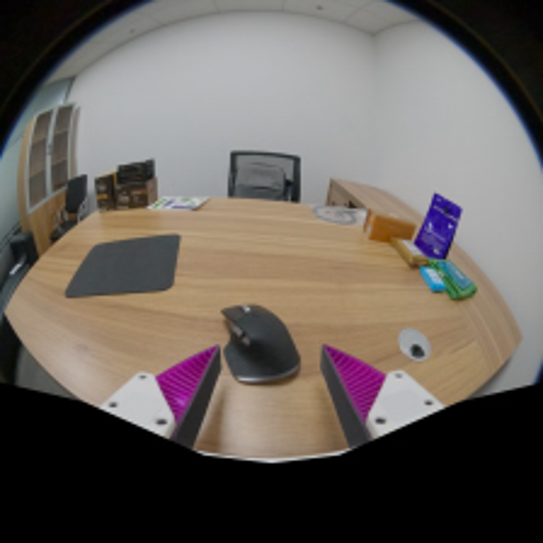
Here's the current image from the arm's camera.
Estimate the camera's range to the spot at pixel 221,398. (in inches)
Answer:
7.5 in
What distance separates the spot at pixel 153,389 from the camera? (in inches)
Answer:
3.2 in
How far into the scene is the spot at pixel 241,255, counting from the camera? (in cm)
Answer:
42.3 cm
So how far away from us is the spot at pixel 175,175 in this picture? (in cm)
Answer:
170.9 cm
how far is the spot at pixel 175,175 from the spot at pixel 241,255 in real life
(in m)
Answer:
1.764 m
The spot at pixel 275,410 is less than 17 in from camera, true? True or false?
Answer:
True
